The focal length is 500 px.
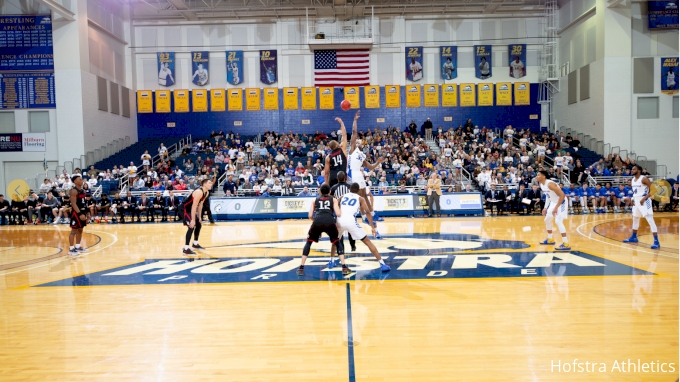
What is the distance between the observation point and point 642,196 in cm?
1135

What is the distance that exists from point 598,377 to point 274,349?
9.35ft

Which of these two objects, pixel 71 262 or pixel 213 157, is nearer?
pixel 71 262

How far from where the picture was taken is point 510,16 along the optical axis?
32625 millimetres

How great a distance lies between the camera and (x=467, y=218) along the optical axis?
19.4m

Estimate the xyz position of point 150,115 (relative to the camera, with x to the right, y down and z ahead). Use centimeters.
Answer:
(-1281, -510, 3375)

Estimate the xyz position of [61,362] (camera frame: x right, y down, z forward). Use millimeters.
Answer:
(-2570, 1583, 4609)

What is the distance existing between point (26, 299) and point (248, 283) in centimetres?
315

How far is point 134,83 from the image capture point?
33.2 metres

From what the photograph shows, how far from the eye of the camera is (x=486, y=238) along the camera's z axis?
42.6 ft

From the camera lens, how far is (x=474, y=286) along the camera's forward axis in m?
7.37

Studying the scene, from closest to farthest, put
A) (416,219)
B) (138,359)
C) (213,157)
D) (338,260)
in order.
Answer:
(138,359), (338,260), (416,219), (213,157)

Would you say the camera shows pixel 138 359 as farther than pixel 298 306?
No

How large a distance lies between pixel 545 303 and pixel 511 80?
96.6ft

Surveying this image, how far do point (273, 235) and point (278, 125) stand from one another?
19949mm

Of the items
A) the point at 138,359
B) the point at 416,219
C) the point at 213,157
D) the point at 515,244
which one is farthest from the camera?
the point at 213,157

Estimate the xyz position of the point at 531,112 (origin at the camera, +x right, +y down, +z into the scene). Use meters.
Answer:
(12.83, -5.26, 33.47)

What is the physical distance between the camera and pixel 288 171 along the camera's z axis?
84.7 feet

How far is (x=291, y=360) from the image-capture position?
4.55 meters

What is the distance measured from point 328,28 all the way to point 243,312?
29211 millimetres

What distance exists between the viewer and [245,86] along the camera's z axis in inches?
1309

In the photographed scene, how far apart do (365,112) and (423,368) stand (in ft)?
98.0

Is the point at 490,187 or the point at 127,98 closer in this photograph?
the point at 490,187
